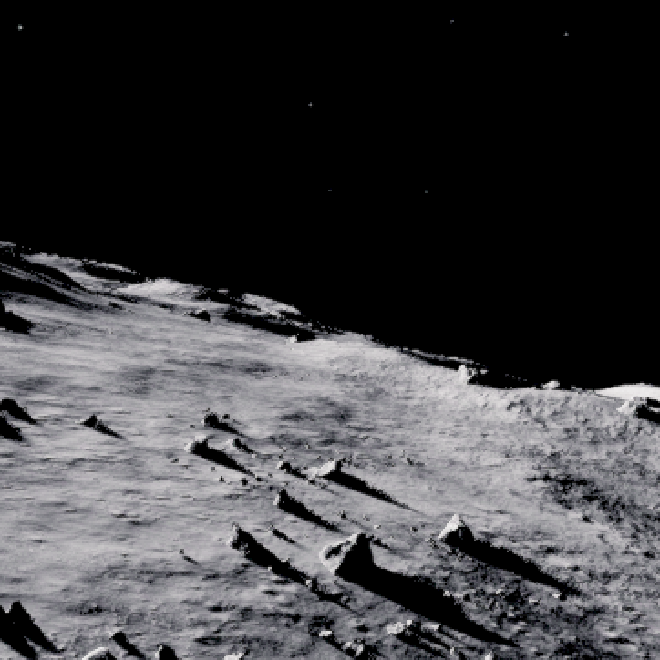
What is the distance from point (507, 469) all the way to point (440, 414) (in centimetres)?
2106

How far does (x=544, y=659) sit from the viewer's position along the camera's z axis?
15698 mm

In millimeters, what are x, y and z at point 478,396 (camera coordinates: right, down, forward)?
(19424, 9260, 82250)

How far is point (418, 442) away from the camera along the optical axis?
159 ft

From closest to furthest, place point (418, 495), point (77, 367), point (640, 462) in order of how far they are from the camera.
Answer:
point (418, 495) < point (77, 367) < point (640, 462)

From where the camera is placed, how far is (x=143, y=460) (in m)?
22.9

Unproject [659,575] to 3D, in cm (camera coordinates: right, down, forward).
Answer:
(1468, 1125, 2868)

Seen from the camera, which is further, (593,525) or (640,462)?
(640,462)

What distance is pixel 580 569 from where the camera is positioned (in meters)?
25.6

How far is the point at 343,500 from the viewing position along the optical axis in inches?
1005

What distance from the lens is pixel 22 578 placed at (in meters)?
10.2

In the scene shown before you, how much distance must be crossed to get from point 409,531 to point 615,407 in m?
67.8

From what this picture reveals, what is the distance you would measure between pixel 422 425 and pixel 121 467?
40398 millimetres

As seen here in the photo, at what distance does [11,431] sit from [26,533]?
36.5 ft

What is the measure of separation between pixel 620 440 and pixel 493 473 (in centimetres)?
3243

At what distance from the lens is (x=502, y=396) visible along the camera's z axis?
8268 cm

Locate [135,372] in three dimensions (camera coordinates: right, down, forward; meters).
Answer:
(-16.58, 3.76, 47.46)

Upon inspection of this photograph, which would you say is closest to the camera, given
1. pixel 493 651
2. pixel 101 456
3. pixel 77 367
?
pixel 493 651

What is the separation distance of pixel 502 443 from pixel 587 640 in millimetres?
39873

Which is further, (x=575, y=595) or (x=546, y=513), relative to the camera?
(x=546, y=513)

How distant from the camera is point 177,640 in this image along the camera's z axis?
1003 centimetres

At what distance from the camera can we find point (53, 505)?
14567 mm
